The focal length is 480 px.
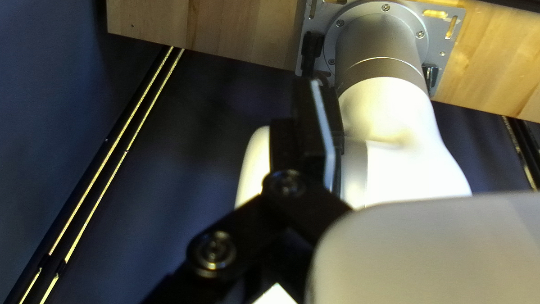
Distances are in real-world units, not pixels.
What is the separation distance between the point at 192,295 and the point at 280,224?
0.023 metres

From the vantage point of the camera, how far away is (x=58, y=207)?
0.678 metres

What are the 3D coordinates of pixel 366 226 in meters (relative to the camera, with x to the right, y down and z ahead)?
(0.015, 0.012, 0.077)

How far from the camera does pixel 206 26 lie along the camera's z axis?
598mm

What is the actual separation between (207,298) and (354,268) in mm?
33

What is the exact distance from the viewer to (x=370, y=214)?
0.259ft

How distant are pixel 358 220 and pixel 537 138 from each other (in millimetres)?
840

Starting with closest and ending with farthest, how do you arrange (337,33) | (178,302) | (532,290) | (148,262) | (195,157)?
1. (532,290)
2. (178,302)
3. (337,33)
4. (148,262)
5. (195,157)

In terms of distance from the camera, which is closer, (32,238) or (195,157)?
(32,238)

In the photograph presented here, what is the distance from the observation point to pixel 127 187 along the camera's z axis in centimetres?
76.7

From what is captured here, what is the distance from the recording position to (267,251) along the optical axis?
10.0 centimetres

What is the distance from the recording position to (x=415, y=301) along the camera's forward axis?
0.222ft

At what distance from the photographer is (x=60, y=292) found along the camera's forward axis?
0.645 m

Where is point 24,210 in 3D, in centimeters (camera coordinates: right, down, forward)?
(-29.5, 7.0, 57.6)

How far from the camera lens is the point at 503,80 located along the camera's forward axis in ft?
1.960

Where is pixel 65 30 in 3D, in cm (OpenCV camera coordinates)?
(-24.3, -14.5, 55.4)

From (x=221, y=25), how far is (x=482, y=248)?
55.7 centimetres

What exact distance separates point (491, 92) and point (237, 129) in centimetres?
44.9

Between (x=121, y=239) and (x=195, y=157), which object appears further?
(x=195, y=157)

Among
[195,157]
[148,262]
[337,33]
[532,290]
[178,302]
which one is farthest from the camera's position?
[195,157]

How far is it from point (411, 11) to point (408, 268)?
0.516 meters

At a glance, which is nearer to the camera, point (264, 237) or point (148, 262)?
point (264, 237)

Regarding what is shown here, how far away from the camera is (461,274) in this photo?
2.74 inches
